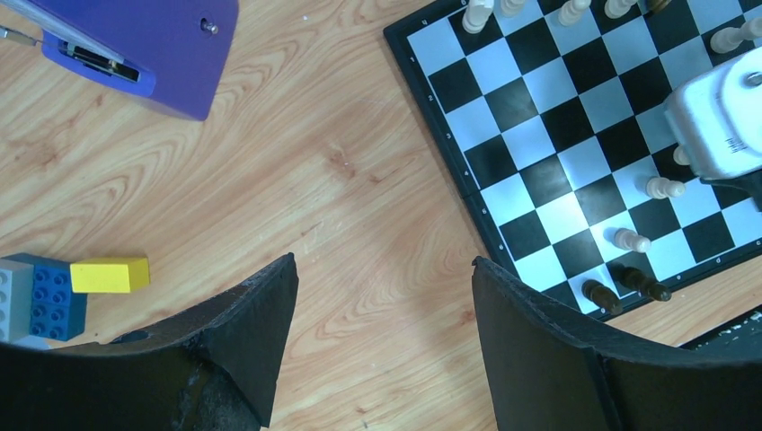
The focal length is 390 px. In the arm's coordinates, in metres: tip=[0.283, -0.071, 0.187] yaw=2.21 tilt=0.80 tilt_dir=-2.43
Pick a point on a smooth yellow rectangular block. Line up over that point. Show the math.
Smooth yellow rectangular block: pixel (101, 274)
Spot straight below the gripper: (401, 221)
Error right in the image ≈ -0.244 m
Error up in the image ≈ -0.045 m
Image right, in the arm's axes = (cos(yaw), sin(yaw)) = (cos(2.21), sin(2.21)) = (-0.597, 0.803)
Image up, in the arm's axes = (-sin(yaw), cos(yaw)) = (-0.803, -0.597)
Move = error right × image right + error up × image up = -0.244 × (-0.597, 0.803) + (-0.045) × (-0.803, -0.597) = (0.182, -0.169) m
New position = tip + move = (0.283, -0.071) + (0.182, -0.169) = (0.465, -0.240) m
Length of the move = √(0.182² + (-0.169)²) = 0.248 m
Lined up to begin with (within 0.02 m)? 0.248 ≥ 0.02, so no
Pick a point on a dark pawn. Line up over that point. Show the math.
Dark pawn: pixel (596, 292)
Spot straight below the gripper: (401, 221)
Error right in the image ≈ 0.149 m
Error up in the image ≈ -0.049 m
Image right, in the arm's axes = (cos(yaw), sin(yaw)) = (cos(2.21), sin(2.21)) = (-0.597, 0.803)
Image up, in the arm's axes = (-sin(yaw), cos(yaw)) = (-0.803, -0.597)
Move = error right × image right + error up × image up = 0.149 × (-0.597, 0.803) + (-0.049) × (-0.803, -0.597) = (-0.050, 0.149) m
New position = tip + move = (0.283, -0.071) + (-0.050, 0.149) = (0.233, 0.078) m
Length of the move = √((-0.050)² + 0.149²) = 0.157 m
Lined up to begin with (within 0.02 m)? 0.157 ≥ 0.02, so no
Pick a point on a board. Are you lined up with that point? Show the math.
Board: pixel (541, 93)
Spot straight below the gripper: (401, 221)
Error right in the image ≈ 0.105 m
Error up in the image ≈ 0.100 m
Image right, in the arm's axes = (cos(yaw), sin(yaw)) = (cos(2.21), sin(2.21)) = (-0.597, 0.803)
Image up, in the arm's axes = (-sin(yaw), cos(yaw)) = (-0.803, -0.597)
Move = error right × image right + error up × image up = 0.105 × (-0.597, 0.803) + 0.100 × (-0.803, -0.597) = (-0.143, 0.025) m
New position = tip + move = (0.283, -0.071) + (-0.143, 0.025) = (0.140, -0.046) m
Length of the move = √((-0.143)² + 0.025²) = 0.145 m
Lined up (within 0.02 m)? 0.145 ≥ 0.02, so no
